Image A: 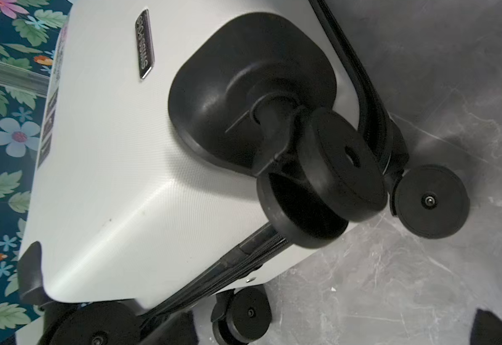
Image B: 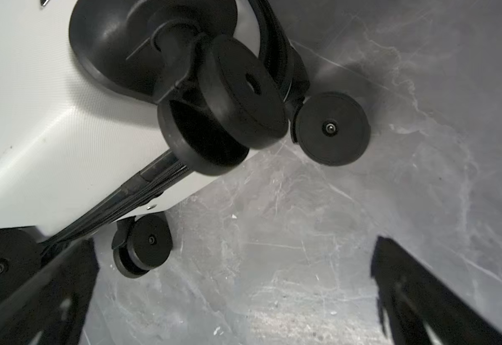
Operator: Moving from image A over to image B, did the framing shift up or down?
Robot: down
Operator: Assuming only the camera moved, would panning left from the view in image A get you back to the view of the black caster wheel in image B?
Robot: no
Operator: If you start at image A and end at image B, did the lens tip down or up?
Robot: down
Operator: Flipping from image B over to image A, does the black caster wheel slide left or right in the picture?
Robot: right
